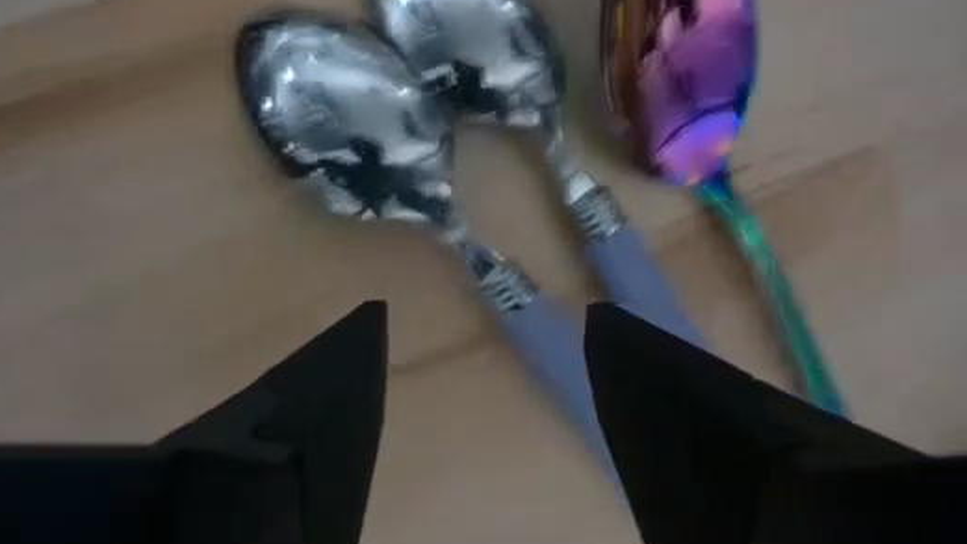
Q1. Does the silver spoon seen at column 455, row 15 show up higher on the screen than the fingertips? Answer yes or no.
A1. yes

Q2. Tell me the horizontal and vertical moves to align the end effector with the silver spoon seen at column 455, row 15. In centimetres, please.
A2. 1 cm left and 5 cm up

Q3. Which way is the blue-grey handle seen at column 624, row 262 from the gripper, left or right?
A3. right

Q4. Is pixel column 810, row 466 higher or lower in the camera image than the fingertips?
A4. lower

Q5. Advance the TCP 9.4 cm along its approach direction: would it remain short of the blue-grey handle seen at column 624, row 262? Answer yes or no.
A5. no

